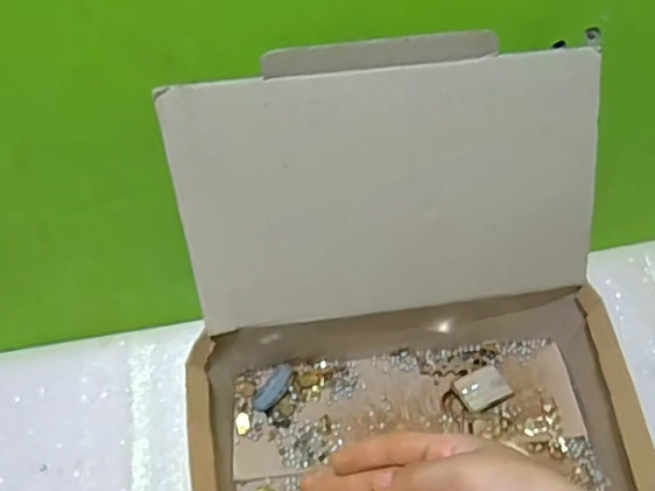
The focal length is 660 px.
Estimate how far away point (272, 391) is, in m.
0.61
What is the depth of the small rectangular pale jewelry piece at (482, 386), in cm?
60.1
